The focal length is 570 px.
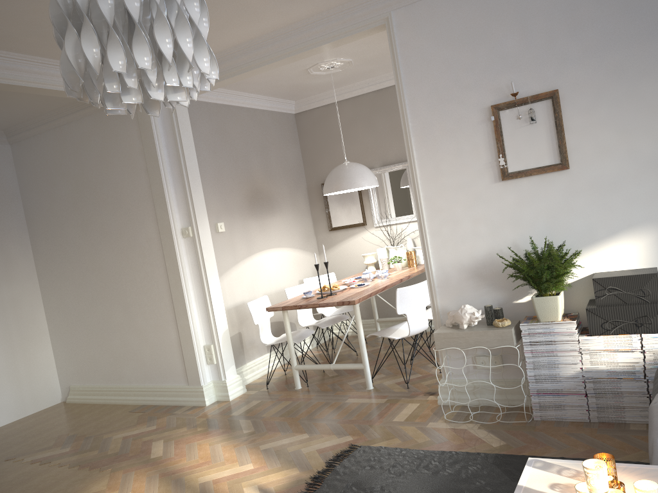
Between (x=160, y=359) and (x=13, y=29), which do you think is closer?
(x=13, y=29)

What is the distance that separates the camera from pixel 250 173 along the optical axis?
5.82m

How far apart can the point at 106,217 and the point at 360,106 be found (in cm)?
290

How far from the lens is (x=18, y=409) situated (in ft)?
18.0

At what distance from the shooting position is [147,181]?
192 inches

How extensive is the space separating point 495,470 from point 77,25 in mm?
2663

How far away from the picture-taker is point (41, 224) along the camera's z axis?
223 inches

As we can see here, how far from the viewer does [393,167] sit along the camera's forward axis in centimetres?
613

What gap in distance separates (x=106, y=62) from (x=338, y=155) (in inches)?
209

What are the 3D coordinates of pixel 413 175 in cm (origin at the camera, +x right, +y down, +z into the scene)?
(57, -54, 382)

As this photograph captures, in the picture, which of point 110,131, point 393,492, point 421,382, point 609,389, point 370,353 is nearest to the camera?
point 393,492

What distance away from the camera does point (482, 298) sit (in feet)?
12.2

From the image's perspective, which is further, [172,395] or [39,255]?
[39,255]

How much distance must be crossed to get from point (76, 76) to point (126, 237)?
4.02 m

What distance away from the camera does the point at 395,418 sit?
12.6 ft

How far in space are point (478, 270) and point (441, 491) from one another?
148cm

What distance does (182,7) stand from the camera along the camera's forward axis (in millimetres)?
1336

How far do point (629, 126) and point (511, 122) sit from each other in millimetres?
641

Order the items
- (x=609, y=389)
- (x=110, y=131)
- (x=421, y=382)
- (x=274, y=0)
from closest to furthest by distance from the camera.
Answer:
(x=609, y=389)
(x=274, y=0)
(x=421, y=382)
(x=110, y=131)

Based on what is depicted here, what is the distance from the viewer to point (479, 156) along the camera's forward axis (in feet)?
11.8

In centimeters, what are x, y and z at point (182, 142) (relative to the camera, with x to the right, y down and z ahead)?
(-123, -95, 480)

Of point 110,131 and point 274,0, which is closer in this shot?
point 274,0

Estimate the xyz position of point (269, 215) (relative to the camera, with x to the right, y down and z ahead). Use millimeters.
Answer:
(-627, -424, 6015)
